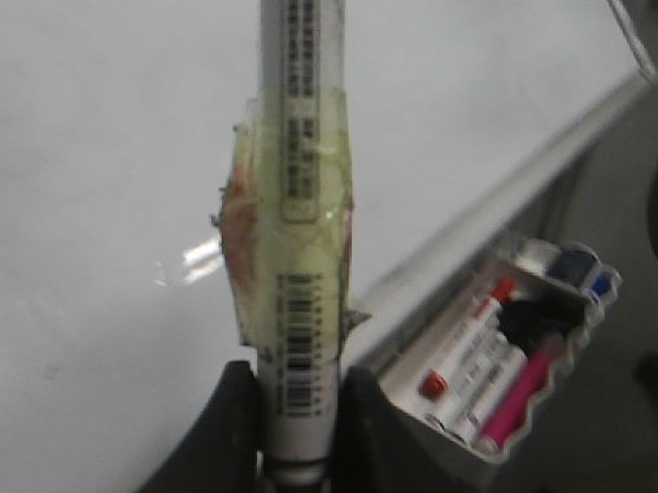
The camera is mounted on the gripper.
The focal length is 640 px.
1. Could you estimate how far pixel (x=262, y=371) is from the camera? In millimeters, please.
106
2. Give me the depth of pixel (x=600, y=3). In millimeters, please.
561
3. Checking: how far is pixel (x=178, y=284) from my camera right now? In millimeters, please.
199
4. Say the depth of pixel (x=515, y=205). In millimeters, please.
349
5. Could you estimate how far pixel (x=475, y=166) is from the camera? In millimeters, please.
345
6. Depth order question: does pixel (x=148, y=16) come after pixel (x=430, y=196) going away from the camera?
no
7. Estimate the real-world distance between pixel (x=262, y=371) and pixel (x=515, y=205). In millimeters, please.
271
